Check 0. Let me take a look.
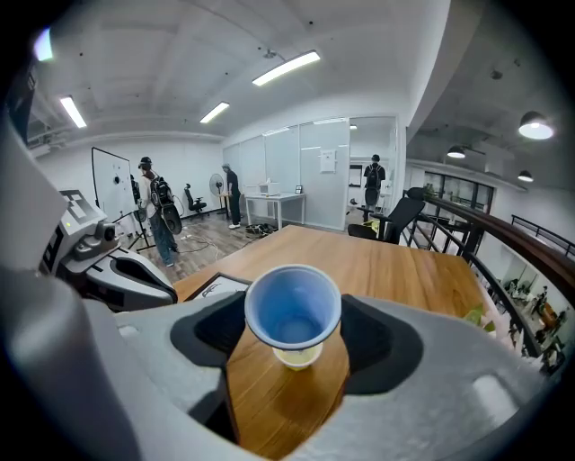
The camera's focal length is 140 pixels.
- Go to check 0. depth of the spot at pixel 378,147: 3.40 metres
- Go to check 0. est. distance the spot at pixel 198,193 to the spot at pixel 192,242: 2.71 metres
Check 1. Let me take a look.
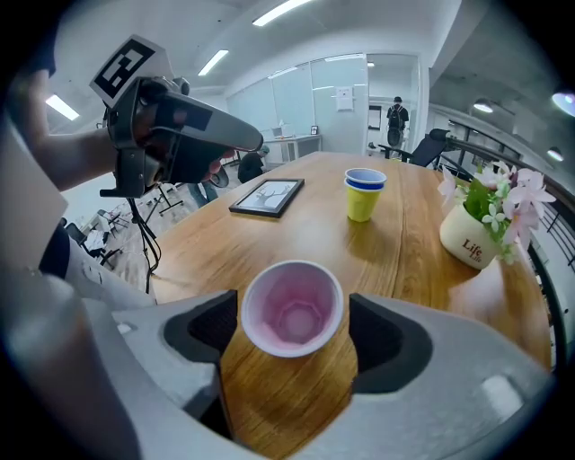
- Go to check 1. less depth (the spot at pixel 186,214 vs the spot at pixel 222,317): the spot at pixel 222,317
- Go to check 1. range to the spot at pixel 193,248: 0.26 metres
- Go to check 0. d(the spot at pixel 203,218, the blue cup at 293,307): 5.13 metres
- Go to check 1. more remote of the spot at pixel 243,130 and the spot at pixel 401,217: the spot at pixel 401,217
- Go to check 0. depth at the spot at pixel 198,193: 4.32 metres
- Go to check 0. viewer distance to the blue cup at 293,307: 0.11 metres
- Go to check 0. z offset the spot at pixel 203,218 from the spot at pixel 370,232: 2.65 metres
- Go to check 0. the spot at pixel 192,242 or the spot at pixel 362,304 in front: the spot at pixel 362,304
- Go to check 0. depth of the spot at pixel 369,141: 3.48 metres
